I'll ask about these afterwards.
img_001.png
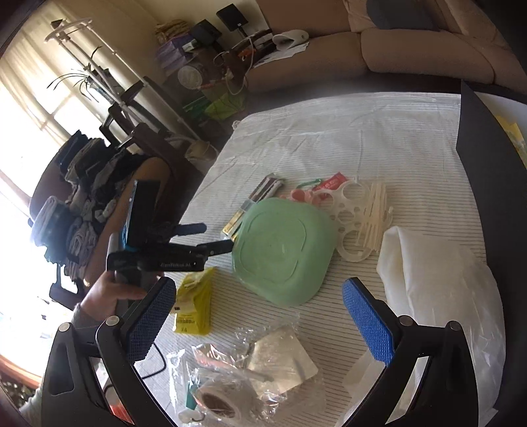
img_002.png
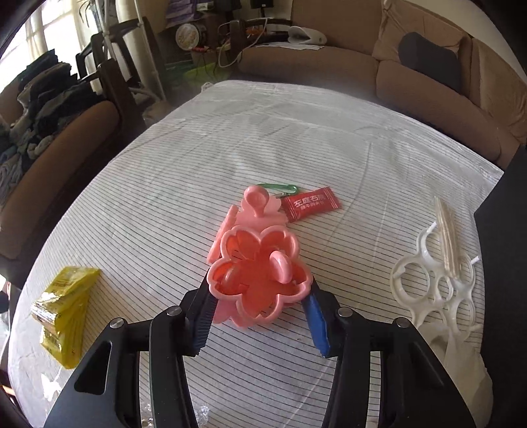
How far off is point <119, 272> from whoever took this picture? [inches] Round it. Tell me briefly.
Roughly 6 inches from the viewpoint.
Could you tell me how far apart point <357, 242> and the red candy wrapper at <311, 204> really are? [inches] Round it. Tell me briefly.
roughly 2 inches
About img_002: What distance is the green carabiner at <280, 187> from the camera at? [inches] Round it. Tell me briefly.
Maybe 7 inches.
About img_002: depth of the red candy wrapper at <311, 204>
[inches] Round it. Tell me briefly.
About 6 inches.
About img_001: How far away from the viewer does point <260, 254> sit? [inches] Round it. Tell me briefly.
Depth: 9 inches.
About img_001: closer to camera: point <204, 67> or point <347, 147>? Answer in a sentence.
It looks like point <347, 147> is nearer.
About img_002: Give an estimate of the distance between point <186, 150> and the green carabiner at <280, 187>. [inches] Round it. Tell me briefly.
5 inches or so.
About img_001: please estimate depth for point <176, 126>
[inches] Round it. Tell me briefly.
48 inches or so.
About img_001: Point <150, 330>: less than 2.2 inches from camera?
No.
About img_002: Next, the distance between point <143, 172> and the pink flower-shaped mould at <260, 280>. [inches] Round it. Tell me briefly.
Looks like 8 inches.
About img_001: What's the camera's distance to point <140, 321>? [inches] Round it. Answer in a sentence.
That's 3 inches.
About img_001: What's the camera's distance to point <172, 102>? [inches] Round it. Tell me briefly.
Roughly 40 inches from the viewpoint.
